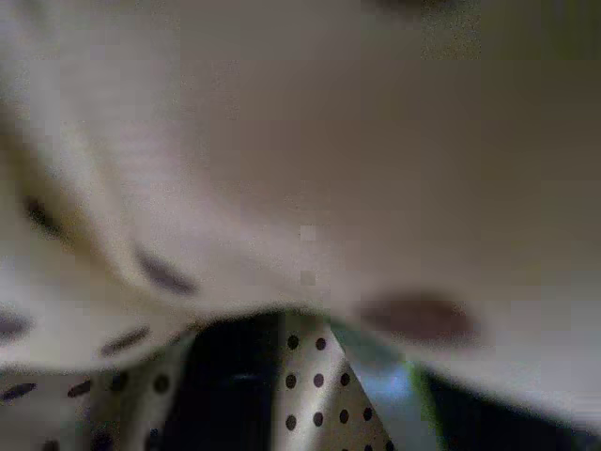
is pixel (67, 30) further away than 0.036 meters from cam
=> yes
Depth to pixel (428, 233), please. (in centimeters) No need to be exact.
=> around 6 centimeters
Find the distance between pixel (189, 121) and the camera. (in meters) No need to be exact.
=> around 0.06 meters
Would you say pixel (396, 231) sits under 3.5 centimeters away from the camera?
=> no
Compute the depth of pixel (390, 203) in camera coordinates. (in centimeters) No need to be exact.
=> around 6 centimeters
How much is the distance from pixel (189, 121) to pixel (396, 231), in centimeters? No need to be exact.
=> around 4 centimeters
